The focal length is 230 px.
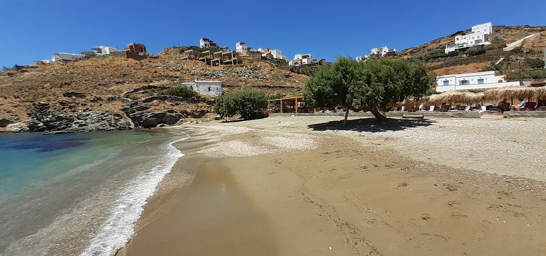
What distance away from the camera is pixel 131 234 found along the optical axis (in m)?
4.61

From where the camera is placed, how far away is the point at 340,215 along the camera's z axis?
4.60 metres

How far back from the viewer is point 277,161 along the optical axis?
9.09m

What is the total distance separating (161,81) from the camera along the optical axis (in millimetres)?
52875

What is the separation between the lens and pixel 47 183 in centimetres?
873

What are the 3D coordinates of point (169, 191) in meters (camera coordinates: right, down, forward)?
(-3.14, 1.92, 6.94)

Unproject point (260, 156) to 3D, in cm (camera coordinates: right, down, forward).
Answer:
(-55, 127, 1015)

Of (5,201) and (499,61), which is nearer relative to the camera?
(5,201)

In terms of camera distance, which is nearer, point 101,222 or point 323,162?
point 101,222

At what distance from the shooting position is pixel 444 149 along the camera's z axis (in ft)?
28.2

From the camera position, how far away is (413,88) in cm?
1438

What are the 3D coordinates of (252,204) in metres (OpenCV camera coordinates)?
(-0.50, 1.87, 5.55)

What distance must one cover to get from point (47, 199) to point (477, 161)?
1312 centimetres

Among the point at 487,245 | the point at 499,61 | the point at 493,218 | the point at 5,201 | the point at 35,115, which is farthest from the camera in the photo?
the point at 499,61

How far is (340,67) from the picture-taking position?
1581 centimetres

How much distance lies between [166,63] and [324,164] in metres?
67.9

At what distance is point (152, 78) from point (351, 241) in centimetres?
6007

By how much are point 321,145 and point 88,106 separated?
46.0m

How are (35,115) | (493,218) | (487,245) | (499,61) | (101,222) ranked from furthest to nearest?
(499,61), (35,115), (101,222), (493,218), (487,245)

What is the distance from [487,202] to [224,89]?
5063 cm

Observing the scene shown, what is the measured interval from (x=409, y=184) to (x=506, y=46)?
290ft

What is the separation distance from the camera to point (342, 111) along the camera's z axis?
25406mm

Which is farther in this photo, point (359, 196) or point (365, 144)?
point (365, 144)
